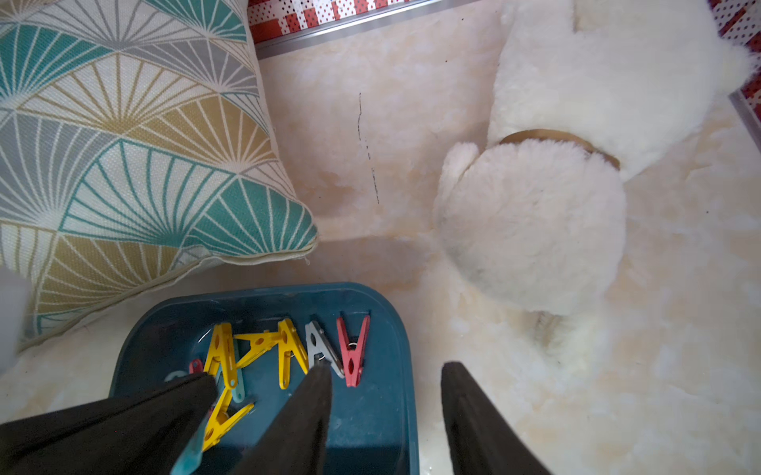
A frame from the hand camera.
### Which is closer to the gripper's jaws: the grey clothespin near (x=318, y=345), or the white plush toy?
the grey clothespin

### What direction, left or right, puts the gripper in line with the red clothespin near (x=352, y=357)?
left

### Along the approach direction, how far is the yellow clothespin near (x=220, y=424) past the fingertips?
0.082 m

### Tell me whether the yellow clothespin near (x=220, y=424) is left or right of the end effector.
left

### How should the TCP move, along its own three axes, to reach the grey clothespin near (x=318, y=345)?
left: 0.062 m; down: 0.110 m; forward: 0.116 m

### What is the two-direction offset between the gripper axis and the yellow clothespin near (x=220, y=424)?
left: 0.151 m; down: 0.167 m

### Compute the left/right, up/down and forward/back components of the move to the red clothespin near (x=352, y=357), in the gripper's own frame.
left: 0.029 m; down: 0.112 m; forward: 0.106 m

